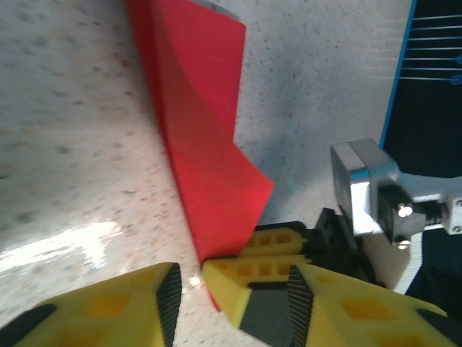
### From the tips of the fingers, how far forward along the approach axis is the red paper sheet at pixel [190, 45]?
0.076 m.

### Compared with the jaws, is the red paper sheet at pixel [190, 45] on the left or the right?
Left.

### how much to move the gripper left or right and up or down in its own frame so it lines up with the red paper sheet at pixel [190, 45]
0.022 m to the left, 0.067 m up.

